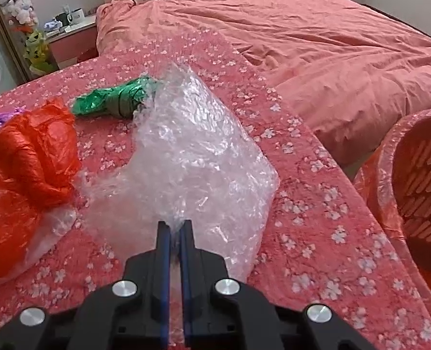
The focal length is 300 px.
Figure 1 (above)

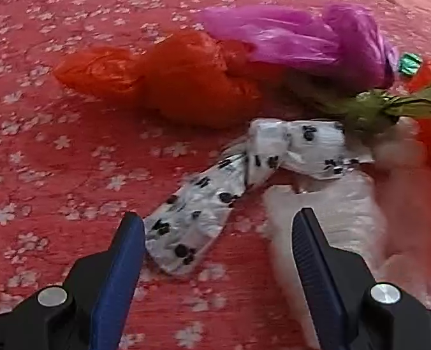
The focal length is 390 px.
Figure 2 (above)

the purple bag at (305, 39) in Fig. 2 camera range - 237 mm
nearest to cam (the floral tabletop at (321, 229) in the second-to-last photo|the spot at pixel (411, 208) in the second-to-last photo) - the floral tabletop at (321, 229) in the second-to-last photo
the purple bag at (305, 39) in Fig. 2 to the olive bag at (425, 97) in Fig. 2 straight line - 88 mm
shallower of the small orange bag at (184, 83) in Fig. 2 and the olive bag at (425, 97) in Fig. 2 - the olive bag
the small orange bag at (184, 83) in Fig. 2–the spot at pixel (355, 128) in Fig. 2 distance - 111 mm
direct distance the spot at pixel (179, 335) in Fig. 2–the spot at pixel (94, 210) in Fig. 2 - 77 mm
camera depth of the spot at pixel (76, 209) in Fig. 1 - 226 mm
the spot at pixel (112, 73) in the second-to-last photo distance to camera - 400 mm
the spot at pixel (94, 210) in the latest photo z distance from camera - 195 mm
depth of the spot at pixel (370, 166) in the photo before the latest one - 269 mm
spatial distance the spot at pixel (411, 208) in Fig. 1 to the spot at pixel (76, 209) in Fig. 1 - 423 mm
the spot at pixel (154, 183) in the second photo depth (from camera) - 213 mm
